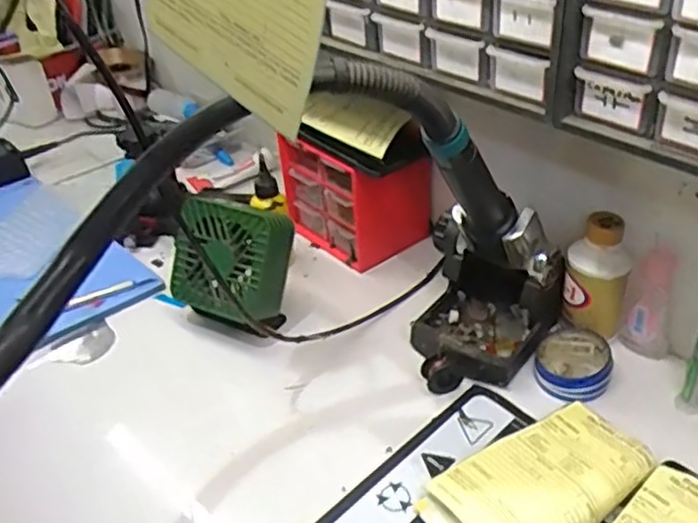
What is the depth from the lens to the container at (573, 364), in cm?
57.9
